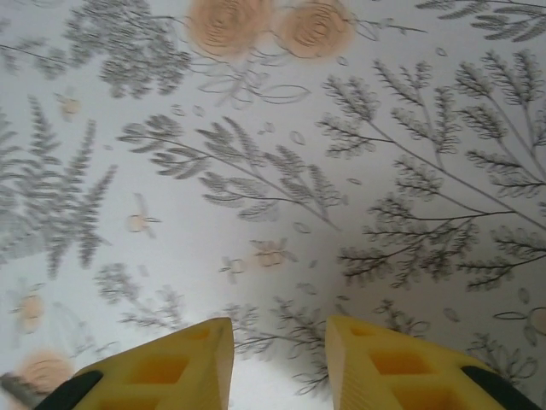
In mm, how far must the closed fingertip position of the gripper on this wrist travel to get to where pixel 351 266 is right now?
44

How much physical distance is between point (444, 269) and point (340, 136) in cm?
6.3

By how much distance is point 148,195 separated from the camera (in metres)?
0.150

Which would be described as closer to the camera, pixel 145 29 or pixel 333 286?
pixel 333 286

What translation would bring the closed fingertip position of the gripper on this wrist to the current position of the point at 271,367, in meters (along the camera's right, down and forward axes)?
(-0.003, 0.027, 0.034)

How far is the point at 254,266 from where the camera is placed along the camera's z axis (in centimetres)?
13.4

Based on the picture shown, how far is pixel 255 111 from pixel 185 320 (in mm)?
93

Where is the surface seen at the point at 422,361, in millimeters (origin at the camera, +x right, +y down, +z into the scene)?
(30, 32, 67)

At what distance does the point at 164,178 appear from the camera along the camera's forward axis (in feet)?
0.491

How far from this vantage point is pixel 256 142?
141 mm

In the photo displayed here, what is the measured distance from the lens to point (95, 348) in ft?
0.481

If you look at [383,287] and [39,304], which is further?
[39,304]

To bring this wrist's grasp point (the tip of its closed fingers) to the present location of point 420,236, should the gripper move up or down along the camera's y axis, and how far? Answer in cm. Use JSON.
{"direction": "up", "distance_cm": 2.4}

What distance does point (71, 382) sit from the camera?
2.40 inches

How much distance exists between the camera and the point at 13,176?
0.171 metres

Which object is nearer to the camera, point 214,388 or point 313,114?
point 214,388

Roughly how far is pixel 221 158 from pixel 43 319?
0.114 m

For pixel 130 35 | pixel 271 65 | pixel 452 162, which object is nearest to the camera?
pixel 452 162

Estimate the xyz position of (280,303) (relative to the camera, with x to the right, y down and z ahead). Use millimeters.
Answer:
(2, 39, 130)

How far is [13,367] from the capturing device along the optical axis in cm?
15.5

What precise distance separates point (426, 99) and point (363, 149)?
0.100ft

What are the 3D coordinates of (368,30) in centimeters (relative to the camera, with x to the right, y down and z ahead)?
(3.8, -7.2, 13.6)

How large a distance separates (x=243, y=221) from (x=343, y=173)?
0.045 metres

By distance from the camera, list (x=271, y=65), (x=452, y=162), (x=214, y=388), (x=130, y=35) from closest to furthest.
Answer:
(x=214, y=388), (x=452, y=162), (x=271, y=65), (x=130, y=35)

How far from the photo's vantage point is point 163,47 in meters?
0.159

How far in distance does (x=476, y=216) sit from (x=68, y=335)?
0.178 m

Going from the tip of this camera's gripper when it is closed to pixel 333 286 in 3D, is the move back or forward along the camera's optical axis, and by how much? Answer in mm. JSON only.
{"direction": "forward", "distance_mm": 33}
